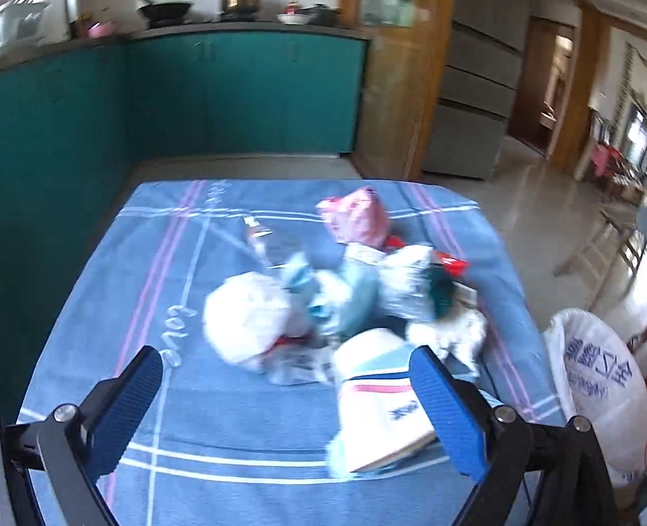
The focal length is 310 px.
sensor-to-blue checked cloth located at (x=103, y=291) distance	10 inches
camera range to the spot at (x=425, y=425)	6 inches
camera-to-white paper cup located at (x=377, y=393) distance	7 inches
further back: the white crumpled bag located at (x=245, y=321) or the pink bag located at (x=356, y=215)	The pink bag
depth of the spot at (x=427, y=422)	6 inches
